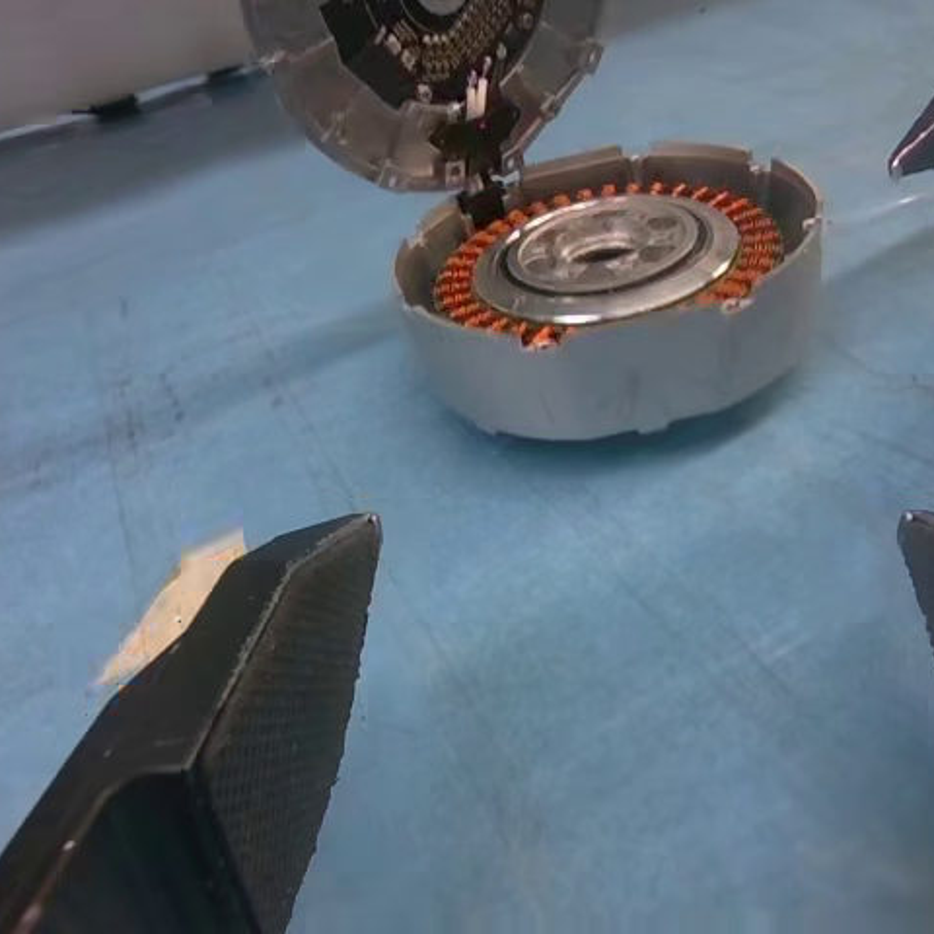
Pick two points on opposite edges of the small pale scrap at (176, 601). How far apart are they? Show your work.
Physical size ≈ 3.7 cm
Endpoints: (111, 686), (232, 531)
Apparent size = sqrt((232 - 111)^2 + (686 - 531)^2) = 197 px
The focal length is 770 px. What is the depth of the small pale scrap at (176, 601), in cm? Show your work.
Depth = focal length * physical size / apparent size = 770 * 3.7 / 197 = 14.5 cm
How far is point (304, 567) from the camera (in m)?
0.081
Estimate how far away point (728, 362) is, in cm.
14.7
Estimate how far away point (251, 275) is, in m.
0.256
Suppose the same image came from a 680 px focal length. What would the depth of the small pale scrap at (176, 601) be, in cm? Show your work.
Depth = focal length * physical size / apparent size = 680 * 3.7 / 197 = 12.8 cm
